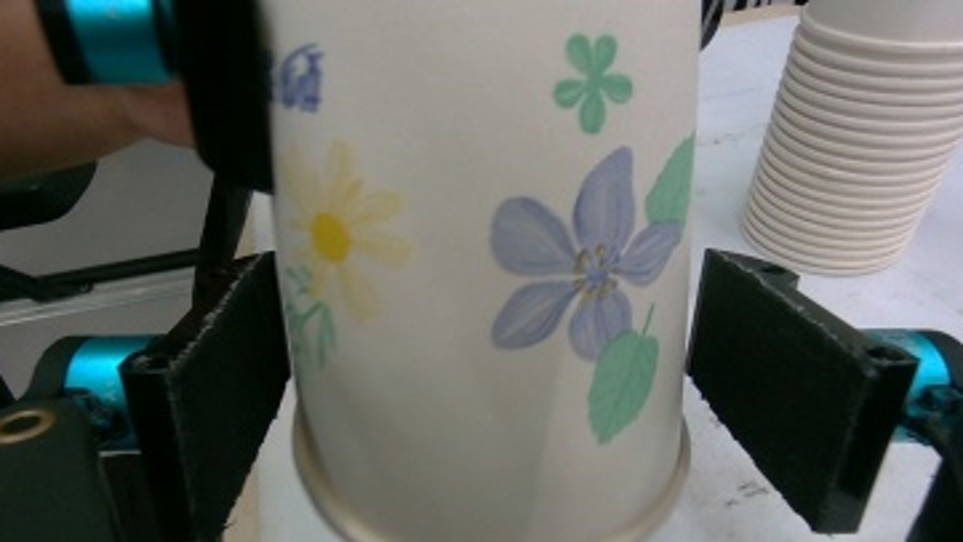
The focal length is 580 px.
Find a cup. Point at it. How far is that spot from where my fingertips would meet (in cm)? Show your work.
Where the fingertips would meet: at (487, 353), depth ≈ 11.2 cm
Cup: at (484, 150), depth ≈ 6.7 cm
Ahead = object depth - fingertip depth = 6.7 - 11.2 = -4.5 cm
Right of the fingertips ≈ -0.4 cm
Down from the fingertips ≈ -2.6 cm
Distance = √(ahead² + right² + down²) = √((-4.5)² + (-0.4)² + (-2.6)²) = 5.2 cm
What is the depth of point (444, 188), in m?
0.07
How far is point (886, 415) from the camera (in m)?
0.07
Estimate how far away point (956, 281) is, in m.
0.25
